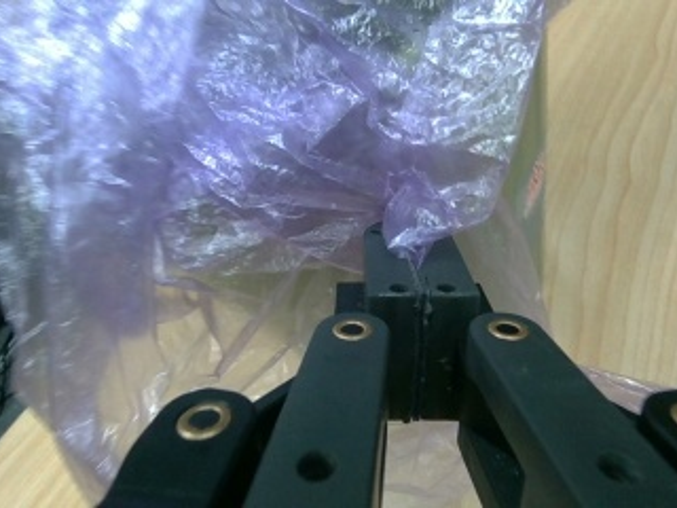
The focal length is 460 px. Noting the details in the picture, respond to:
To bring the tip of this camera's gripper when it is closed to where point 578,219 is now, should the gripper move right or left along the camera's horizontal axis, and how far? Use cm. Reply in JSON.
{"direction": "right", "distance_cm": 13.8}

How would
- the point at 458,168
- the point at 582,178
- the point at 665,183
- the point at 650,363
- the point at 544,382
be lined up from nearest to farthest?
the point at 544,382 < the point at 458,168 < the point at 650,363 < the point at 665,183 < the point at 582,178

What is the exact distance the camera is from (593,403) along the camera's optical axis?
2.27 inches

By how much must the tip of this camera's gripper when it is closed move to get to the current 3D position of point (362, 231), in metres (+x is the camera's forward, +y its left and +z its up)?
(0.018, 0.010, 0.014)

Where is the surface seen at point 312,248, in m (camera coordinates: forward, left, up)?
(0.133, 0.007, 0.001)

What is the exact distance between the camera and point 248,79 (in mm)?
122

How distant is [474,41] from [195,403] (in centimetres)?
10.0

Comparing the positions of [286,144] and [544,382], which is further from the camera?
[286,144]

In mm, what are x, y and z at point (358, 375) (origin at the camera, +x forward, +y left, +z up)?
(66, -3, -18)

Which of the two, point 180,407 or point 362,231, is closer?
point 180,407

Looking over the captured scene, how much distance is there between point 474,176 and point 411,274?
3.3 cm

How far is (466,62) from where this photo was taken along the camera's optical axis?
0.11m

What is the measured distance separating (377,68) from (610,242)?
0.22m

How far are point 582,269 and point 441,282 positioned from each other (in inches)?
8.45

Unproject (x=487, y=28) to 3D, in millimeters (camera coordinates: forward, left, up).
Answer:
(109, -36, 55)

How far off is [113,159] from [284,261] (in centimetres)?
5.6

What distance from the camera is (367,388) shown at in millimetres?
63

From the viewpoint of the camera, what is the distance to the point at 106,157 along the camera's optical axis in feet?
0.44

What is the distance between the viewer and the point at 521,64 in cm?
10.5

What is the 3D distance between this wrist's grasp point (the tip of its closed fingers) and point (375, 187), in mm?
27

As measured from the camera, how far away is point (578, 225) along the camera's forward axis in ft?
0.93

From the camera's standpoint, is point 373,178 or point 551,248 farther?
point 551,248

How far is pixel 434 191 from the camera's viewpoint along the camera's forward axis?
0.369 feet

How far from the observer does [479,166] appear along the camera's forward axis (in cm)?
10.8

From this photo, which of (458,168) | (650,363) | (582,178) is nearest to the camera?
(458,168)

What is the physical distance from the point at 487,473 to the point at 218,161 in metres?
0.10

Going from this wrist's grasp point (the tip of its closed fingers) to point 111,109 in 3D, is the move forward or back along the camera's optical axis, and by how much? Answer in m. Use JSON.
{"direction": "forward", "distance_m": 0.020}
